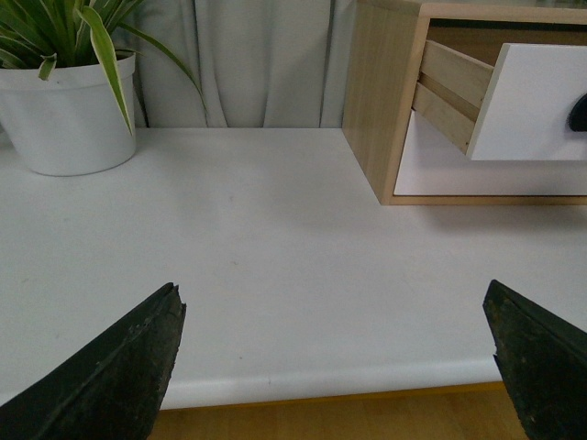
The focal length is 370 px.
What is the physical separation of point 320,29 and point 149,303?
0.576 meters

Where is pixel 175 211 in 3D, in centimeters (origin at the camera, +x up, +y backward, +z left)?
(1.6, -41.5, 13.3)

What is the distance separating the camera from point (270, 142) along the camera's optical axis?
0.607 metres

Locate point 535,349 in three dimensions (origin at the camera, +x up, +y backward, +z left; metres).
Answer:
(-0.027, -0.080, -0.053)

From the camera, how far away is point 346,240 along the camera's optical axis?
377 mm

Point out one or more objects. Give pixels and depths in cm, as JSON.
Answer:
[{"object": "potted plant", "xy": [69, 114], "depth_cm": 42.0}]

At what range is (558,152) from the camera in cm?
27.3

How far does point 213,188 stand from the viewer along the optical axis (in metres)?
0.463

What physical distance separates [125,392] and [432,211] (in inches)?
16.29

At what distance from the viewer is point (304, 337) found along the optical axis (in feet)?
0.888

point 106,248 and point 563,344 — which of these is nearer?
point 563,344

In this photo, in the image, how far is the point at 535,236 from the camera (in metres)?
0.392

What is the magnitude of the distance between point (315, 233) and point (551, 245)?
9.84 inches

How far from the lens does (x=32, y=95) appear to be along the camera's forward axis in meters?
0.395

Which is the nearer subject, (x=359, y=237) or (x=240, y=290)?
(x=240, y=290)

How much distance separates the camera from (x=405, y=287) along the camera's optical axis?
1.052 ft

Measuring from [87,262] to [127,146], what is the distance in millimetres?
229

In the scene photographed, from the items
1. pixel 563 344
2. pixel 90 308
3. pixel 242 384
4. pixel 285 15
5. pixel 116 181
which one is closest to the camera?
pixel 563 344
